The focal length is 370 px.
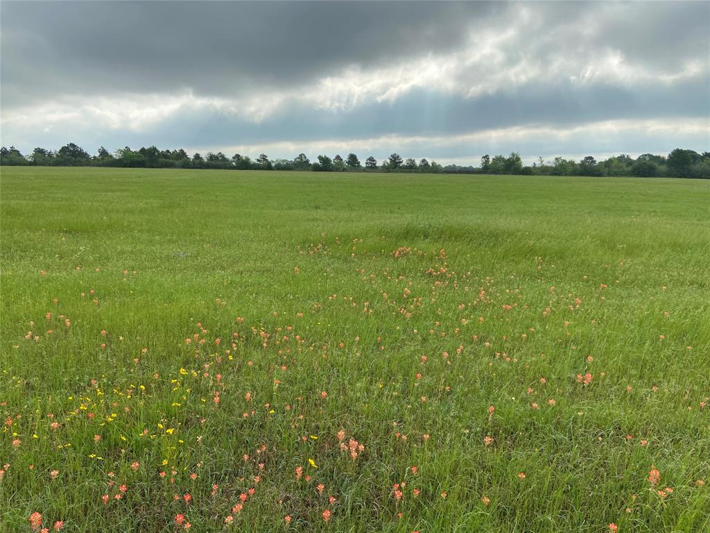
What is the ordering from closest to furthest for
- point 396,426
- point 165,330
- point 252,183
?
1. point 396,426
2. point 165,330
3. point 252,183

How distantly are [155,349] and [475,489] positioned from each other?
4073 mm

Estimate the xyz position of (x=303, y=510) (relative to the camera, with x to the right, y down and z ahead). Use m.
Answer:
(-0.38, 1.79, 2.76)

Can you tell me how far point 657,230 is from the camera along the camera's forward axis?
15.4m

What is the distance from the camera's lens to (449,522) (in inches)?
105

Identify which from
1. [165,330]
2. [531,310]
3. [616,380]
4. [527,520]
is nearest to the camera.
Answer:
[527,520]

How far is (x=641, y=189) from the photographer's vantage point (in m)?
51.7

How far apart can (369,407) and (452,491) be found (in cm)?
114

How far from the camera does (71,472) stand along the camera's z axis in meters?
2.91

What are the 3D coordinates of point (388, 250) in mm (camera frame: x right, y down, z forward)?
(1041, -505, 11602)

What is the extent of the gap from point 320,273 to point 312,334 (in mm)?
3605

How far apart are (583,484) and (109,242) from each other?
1387 centimetres

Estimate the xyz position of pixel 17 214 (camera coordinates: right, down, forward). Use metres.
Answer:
(-14.96, -2.32, 16.61)

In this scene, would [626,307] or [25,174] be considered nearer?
[626,307]

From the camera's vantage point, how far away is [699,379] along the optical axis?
457 centimetres

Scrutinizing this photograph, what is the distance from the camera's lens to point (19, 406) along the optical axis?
3.67 metres

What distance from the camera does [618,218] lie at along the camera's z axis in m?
20.8

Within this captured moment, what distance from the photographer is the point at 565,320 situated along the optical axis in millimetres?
6234

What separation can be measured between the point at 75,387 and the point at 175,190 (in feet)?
122

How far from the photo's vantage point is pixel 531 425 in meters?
3.72

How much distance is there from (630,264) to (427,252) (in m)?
5.61

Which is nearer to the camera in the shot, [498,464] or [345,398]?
[498,464]
